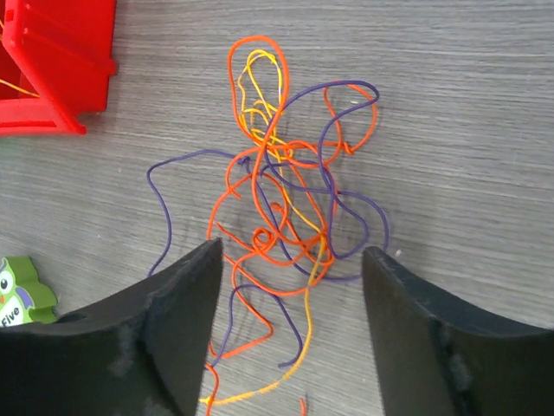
1. Which is at less depth: the point at <102, 212> or the point at <400, 129>?
The point at <400, 129>.
2. What distance is the point at <265, 106> from the camera at? Spell it out.
Twenty-four centimetres.
3. Say whether the point at <505, 124> sits closer to the lens than the point at <163, 104> does.
Yes.
4. I'd like the distance from the camera to the point at <512, 165>. Spell it out.
Eighteen centimetres.
